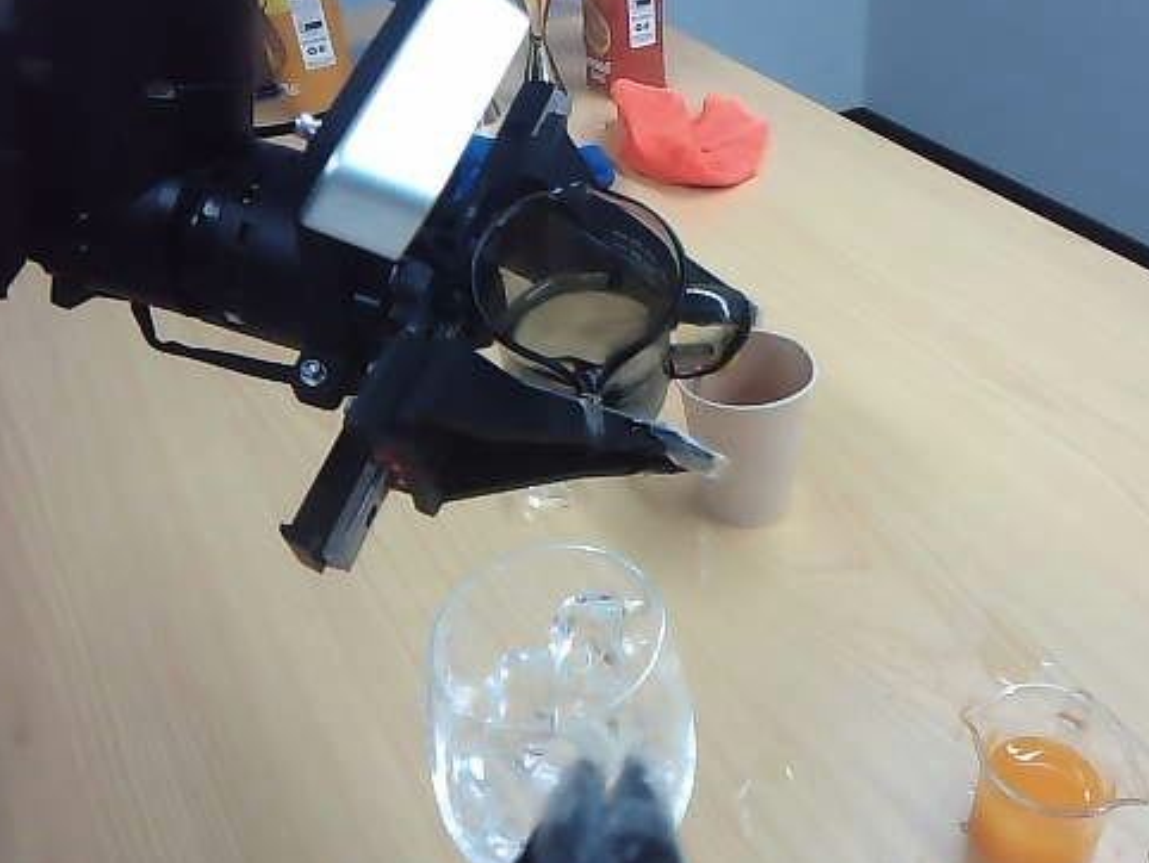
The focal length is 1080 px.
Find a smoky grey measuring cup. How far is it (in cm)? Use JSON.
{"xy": [585, 265], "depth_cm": 30.8}
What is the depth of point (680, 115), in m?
0.993
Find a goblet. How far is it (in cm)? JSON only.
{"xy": [563, 694], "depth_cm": 31.4}
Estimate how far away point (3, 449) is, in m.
0.676
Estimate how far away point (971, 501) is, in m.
0.619
